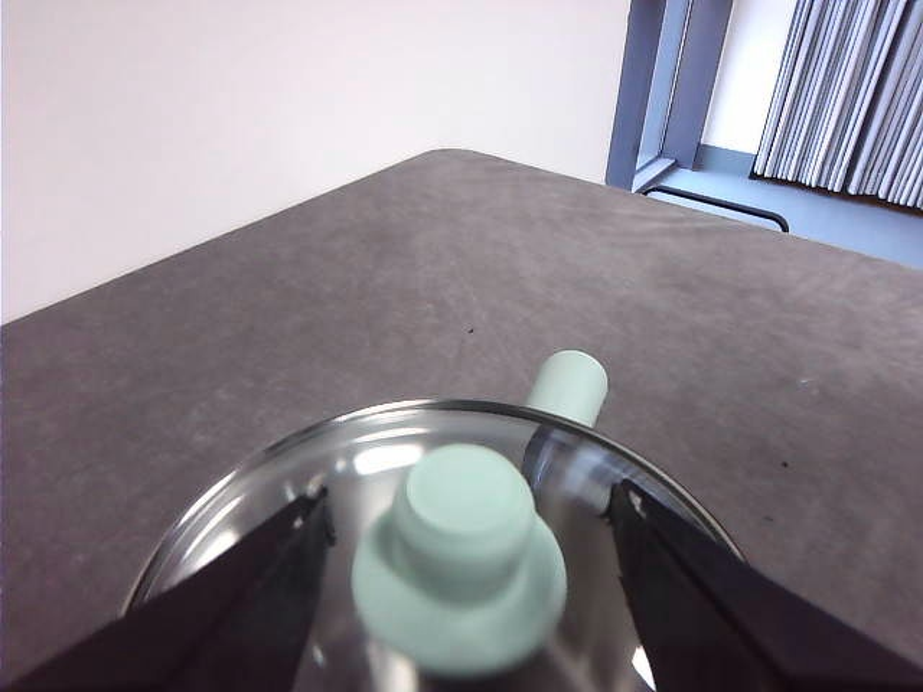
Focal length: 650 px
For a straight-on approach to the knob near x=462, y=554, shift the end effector 0.003 meters left and 0.020 meters down.
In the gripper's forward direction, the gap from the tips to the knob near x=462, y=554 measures 0.010 meters.
